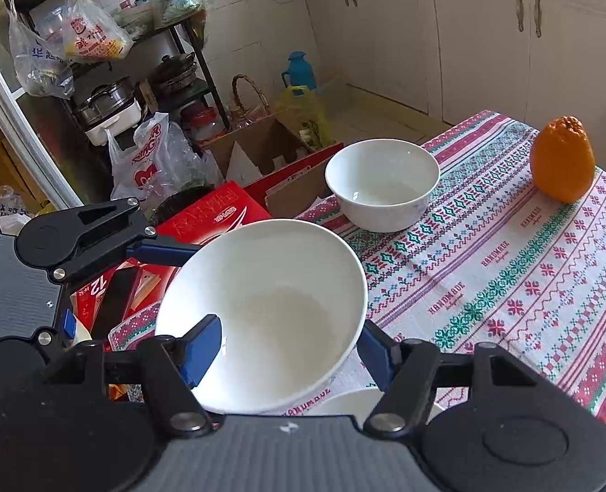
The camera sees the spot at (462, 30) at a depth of 0.88 m.
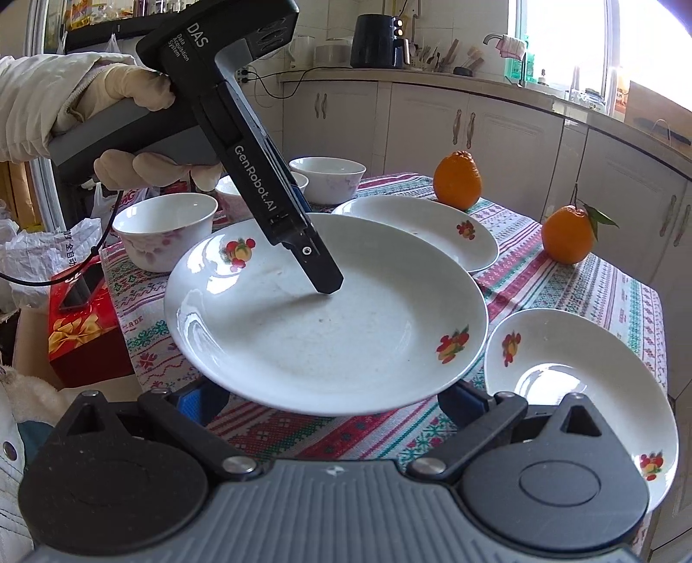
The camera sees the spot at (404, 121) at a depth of 1.20 m.
